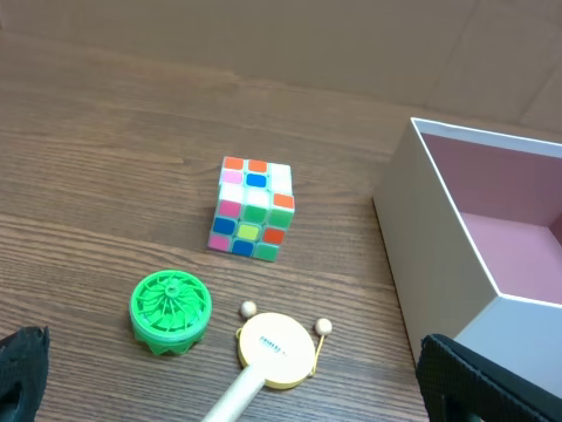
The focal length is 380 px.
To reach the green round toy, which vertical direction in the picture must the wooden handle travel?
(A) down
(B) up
(B)

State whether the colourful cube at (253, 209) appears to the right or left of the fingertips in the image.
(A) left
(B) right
(B)

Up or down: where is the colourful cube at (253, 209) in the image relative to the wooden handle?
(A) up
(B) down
(A)

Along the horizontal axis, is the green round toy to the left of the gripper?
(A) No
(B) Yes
(B)

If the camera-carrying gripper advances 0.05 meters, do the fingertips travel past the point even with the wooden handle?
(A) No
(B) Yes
(A)

